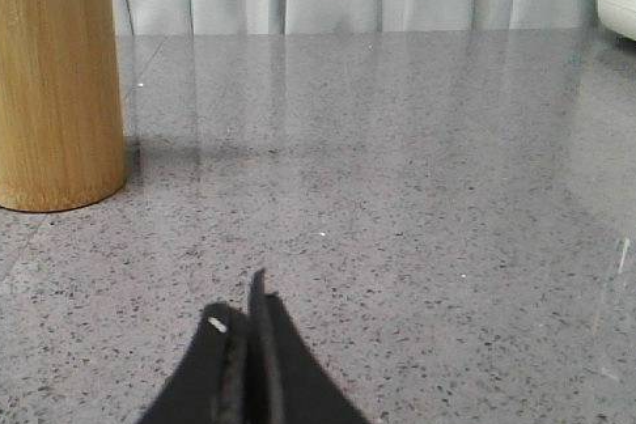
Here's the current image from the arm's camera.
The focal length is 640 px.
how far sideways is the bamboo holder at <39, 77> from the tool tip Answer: 10 centimeters to the left to line up with the bamboo holder at <39, 77>.
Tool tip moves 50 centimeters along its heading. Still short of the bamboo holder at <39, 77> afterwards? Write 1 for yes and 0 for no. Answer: 0
